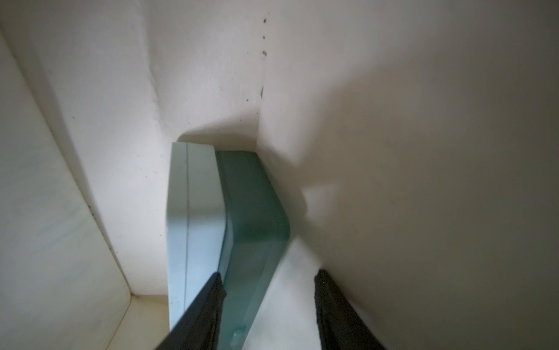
| camera depth of the spot at 334,305 | 0.072 m. |
| the spot at 159,339 depth | 0.268 m. |
| proximity winner the spot at 70,120 vs the spot at 107,35 | The spot at 107,35. |
